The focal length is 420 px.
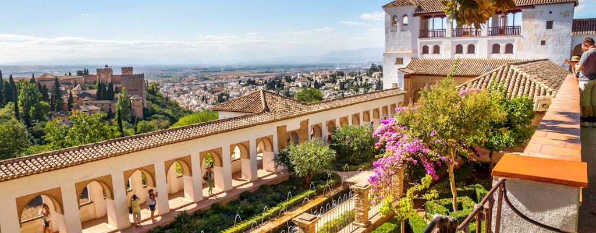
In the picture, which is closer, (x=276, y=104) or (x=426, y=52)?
(x=276, y=104)

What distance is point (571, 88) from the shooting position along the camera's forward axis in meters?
8.09

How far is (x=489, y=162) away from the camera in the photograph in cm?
1470

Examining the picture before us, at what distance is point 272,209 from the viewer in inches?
543

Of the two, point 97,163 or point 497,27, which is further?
point 497,27

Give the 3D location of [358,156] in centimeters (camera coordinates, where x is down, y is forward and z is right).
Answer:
(190, 1994, 284)

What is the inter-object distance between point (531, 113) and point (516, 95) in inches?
31.0

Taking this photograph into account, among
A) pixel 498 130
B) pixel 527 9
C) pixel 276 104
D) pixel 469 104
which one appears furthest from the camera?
pixel 527 9

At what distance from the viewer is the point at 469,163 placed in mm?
14336

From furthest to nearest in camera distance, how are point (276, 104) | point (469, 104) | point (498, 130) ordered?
point (276, 104) > point (498, 130) > point (469, 104)

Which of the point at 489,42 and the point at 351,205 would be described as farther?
the point at 489,42

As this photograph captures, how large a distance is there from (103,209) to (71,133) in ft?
66.1

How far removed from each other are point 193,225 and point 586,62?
35.3 ft

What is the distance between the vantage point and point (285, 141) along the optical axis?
18688 mm

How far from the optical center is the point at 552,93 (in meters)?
14.1

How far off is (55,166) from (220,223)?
485 centimetres

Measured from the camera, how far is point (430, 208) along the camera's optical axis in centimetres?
1071

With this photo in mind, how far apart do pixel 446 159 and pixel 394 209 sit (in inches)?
66.6

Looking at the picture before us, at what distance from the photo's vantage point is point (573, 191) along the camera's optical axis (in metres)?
2.36

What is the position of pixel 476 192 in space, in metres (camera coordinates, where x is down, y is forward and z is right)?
(2.07, 11.56, 4.87)

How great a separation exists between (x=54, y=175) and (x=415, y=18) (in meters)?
28.6

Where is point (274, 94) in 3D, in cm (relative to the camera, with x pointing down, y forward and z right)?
(-110, 2073, -115)

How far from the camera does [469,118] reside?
29.6 feet
